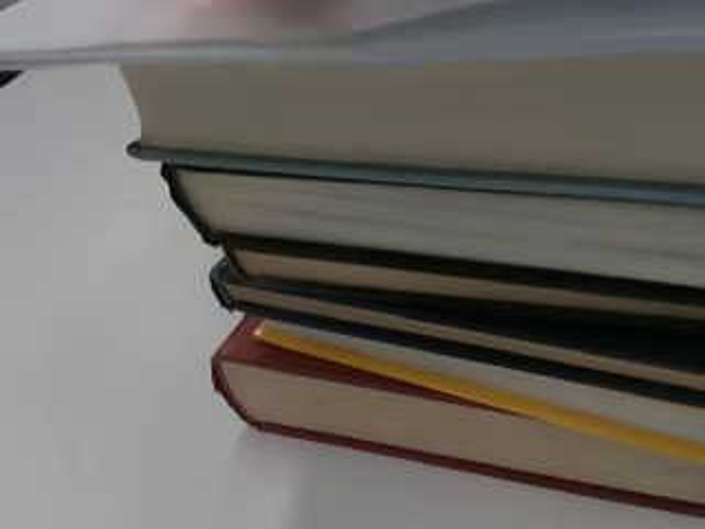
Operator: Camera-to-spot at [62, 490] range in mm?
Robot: 255
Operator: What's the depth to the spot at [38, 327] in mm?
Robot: 333
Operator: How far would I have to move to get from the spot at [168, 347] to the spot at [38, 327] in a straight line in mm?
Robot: 76
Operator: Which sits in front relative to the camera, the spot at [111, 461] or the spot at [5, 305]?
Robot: spot at [111, 461]
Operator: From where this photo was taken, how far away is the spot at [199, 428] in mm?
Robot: 269
